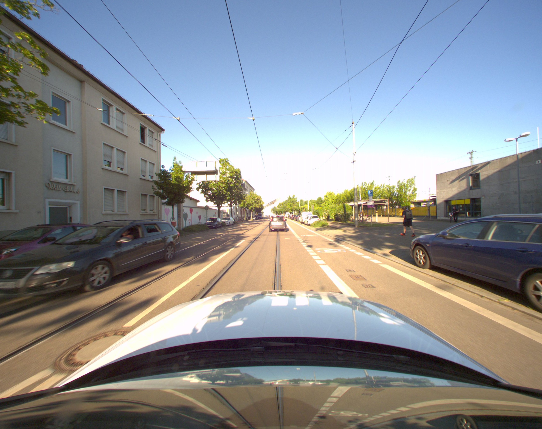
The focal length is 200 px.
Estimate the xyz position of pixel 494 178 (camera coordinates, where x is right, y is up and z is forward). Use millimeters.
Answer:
(24198, 3769, 22380)

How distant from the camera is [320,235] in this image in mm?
15436

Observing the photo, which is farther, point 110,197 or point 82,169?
point 110,197

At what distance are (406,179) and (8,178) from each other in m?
50.8

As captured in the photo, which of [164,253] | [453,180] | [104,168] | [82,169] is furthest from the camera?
[453,180]

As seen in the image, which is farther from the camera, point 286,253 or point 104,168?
point 104,168

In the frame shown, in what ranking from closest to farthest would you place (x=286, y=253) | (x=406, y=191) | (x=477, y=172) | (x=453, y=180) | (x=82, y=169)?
(x=286, y=253) → (x=82, y=169) → (x=477, y=172) → (x=453, y=180) → (x=406, y=191)

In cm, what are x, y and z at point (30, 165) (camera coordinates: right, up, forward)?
(-1200, 233, 997)

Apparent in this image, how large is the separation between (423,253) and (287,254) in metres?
4.26

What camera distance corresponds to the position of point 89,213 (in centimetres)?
1306

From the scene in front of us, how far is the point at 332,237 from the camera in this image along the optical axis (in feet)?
45.0

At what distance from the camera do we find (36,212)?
10.2 m

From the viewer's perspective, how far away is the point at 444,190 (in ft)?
95.5

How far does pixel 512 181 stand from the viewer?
813 inches

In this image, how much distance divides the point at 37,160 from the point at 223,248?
10.5 meters

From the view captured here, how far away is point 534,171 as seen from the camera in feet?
61.7

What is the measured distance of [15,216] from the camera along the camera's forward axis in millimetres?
9349

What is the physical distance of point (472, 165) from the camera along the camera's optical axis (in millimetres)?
24793

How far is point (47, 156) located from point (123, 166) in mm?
5263

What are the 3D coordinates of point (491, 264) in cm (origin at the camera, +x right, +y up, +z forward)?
(407, -95, 381)

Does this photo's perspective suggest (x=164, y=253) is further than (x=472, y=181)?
No

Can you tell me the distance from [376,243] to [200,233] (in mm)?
17003

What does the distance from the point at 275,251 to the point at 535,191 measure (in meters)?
26.4
